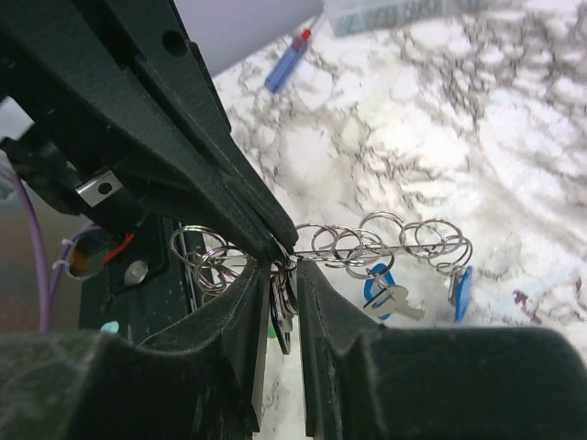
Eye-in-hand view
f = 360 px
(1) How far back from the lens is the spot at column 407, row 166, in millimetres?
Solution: Roughly 334 millimetres
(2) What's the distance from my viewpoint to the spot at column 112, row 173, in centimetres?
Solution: Roughly 16.5 centimetres
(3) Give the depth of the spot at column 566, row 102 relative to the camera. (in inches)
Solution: Roughly 12.1 inches
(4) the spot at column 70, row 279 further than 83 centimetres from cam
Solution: No
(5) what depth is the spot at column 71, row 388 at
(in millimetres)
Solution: Roughly 33 millimetres
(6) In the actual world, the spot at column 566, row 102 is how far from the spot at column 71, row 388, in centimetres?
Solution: Roughly 39.4 centimetres
